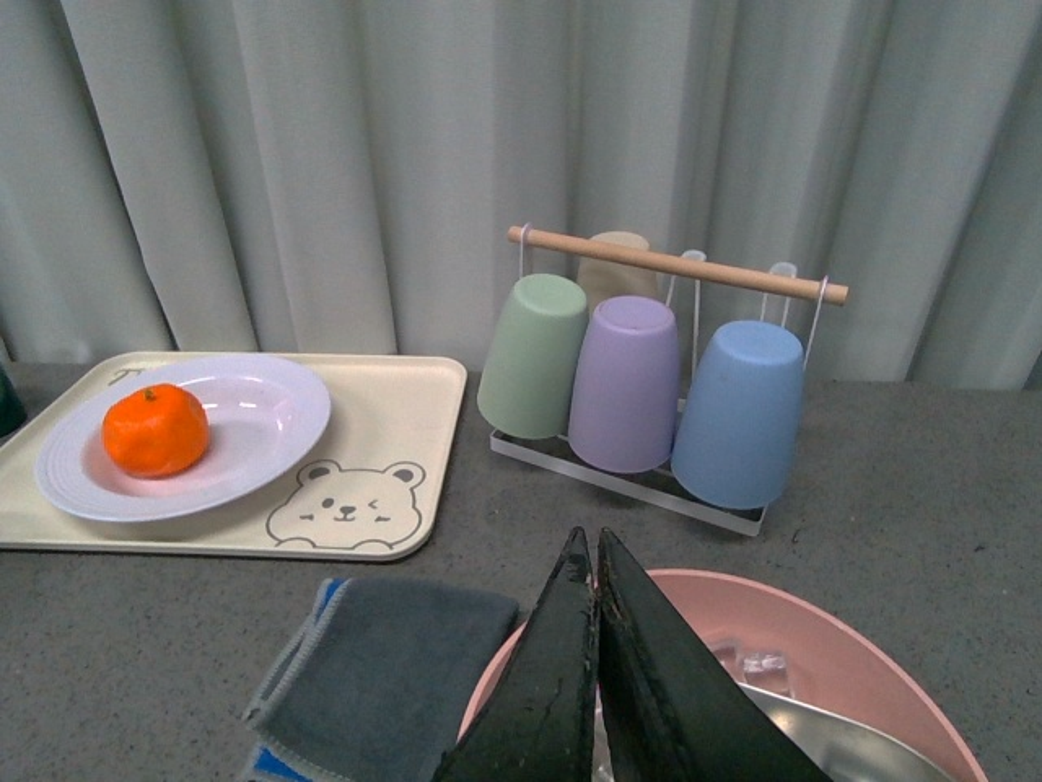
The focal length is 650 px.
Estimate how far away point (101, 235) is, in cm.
60.2
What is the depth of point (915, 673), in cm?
38.2
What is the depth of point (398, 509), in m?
0.499
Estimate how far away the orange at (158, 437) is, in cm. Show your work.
Physical size ≈ 7.3 cm
Edges: (135, 391), (176, 473)
Apparent size = √((176 - 135)² + (473 - 391)²) = 92 px
Depth = focal length · physical size / apparent size = 650 · 7.3 / 92 = 51.6 cm
